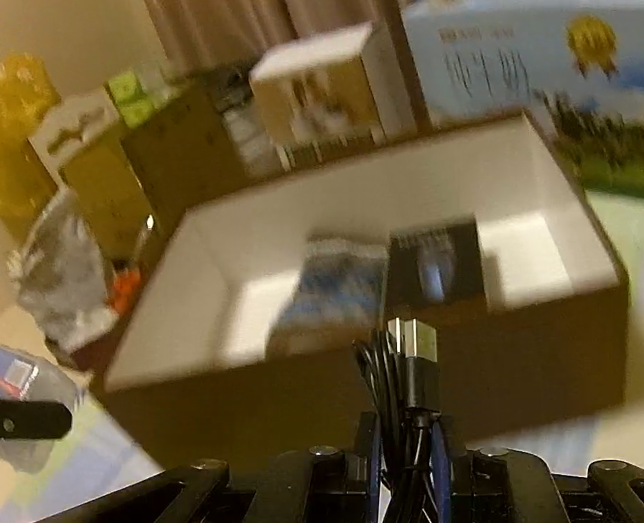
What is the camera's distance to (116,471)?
1.407 ft

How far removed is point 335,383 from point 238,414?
7.0cm

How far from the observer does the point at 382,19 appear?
1.415m

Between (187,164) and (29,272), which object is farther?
(187,164)

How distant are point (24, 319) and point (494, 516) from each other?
167.6 centimetres

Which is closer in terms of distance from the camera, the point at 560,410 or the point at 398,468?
the point at 398,468

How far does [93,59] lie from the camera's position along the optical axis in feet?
5.745

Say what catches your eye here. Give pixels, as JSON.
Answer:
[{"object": "coiled black USB cable", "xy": [410, 420]}]

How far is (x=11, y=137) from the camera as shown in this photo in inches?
52.88

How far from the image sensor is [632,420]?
11.41 inches

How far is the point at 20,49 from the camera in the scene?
59.25 inches

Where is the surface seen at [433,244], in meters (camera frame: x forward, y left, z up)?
(0.438, -0.092, 0.015)

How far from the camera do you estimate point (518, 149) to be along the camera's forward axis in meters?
0.451

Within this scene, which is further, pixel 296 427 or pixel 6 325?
pixel 6 325

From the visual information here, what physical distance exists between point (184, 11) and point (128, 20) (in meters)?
0.246

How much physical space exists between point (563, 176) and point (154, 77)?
4.397 feet

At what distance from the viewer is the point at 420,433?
121mm

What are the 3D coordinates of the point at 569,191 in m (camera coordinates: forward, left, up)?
(0.329, -0.163, 0.049)
